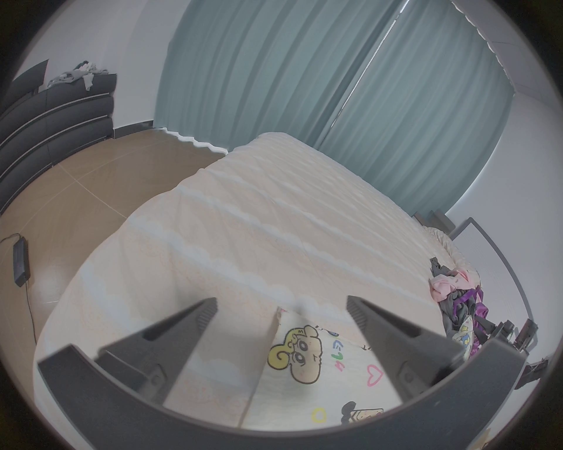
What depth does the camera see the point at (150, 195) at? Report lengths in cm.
63.0 cm

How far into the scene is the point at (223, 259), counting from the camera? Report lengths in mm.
135 mm

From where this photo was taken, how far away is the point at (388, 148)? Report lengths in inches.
40.9 in

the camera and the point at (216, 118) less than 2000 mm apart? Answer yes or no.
Yes

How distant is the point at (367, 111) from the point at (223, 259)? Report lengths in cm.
138.3 cm

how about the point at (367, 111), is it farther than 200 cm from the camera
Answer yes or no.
No

